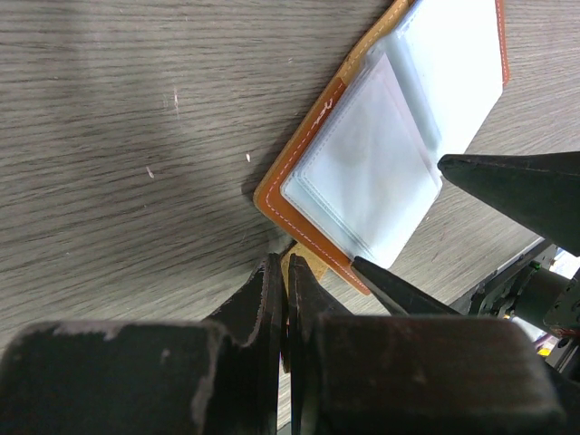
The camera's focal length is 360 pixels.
depth of the spot at pixel (454, 381): 0.03 metres
depth of the spot at pixel (509, 153): 0.27 metres
depth of the spot at pixel (405, 250): 0.22 metres
depth of the spot at pixel (303, 99): 0.13 metres
depth of the spot at pixel (249, 185): 0.13 metres
depth of the spot at pixel (473, 304): 0.35 metres
estimated 3D distance, the spot at pixel (454, 381) to the spot at pixel (473, 304): 0.37 metres
camera range to the spot at pixel (538, 111): 0.27 metres
